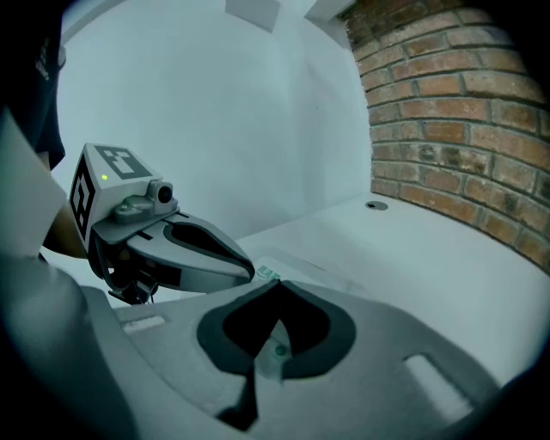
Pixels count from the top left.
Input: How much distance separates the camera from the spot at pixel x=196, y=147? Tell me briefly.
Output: Depth: 36.3 centimetres.
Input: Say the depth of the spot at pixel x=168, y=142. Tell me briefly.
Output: About 32.7 centimetres from the camera.
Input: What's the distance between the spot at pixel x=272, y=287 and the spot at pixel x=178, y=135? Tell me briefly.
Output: ~51.6 centimetres
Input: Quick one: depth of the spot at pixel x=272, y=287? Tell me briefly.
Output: Estimated at 9.8 centimetres.
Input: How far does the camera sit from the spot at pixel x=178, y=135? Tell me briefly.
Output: Roughly 32.9 centimetres.
